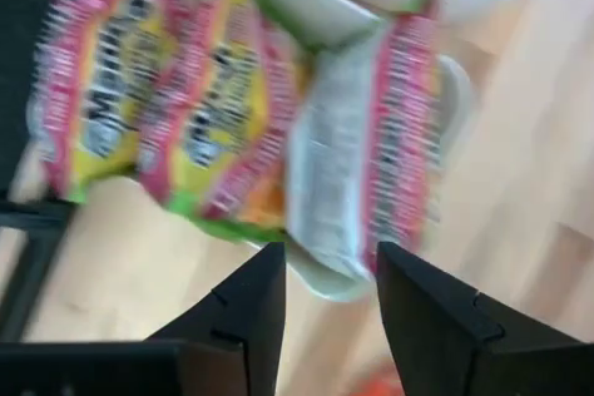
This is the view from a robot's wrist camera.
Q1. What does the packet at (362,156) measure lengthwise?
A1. 119 mm

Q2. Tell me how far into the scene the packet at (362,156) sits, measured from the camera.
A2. 183 mm

